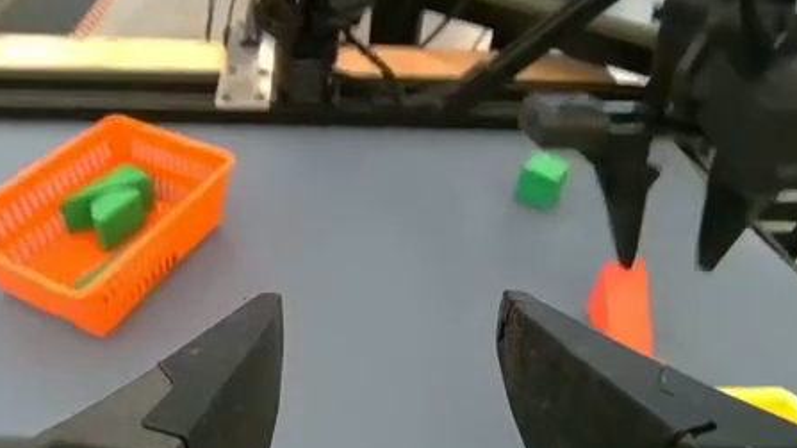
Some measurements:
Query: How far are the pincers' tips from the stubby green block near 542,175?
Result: approximately 38.4 cm
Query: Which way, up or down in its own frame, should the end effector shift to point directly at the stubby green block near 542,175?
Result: down
